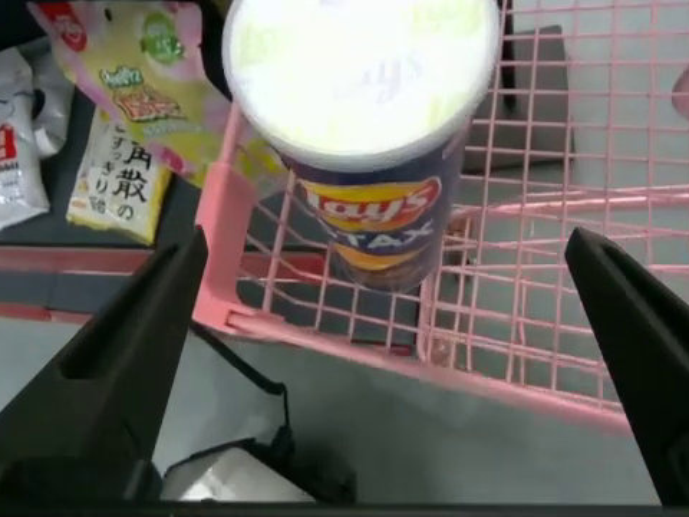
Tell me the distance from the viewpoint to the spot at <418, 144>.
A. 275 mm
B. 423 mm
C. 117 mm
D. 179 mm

C

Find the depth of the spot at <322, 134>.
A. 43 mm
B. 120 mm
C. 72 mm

B

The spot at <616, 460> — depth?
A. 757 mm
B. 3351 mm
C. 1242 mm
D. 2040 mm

A

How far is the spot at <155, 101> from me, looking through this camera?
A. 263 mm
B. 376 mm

B

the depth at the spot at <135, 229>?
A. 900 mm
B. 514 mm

B

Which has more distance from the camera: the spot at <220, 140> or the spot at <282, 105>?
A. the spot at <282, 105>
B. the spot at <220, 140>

B

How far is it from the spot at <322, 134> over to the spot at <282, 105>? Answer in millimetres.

14 mm

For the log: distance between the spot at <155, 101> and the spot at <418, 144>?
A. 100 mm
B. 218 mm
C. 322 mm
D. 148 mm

C

